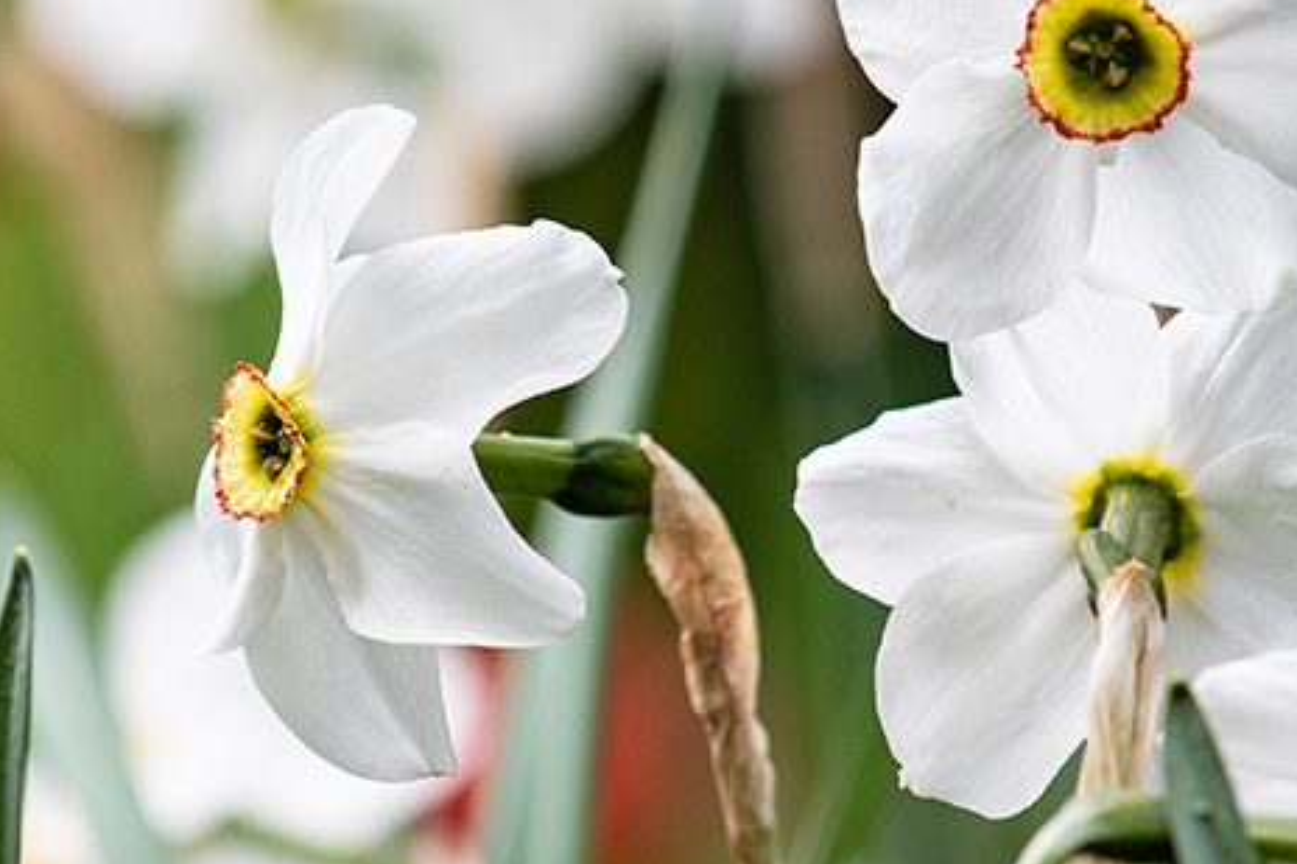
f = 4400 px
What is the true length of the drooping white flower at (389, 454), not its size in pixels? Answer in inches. ~2.1 inches
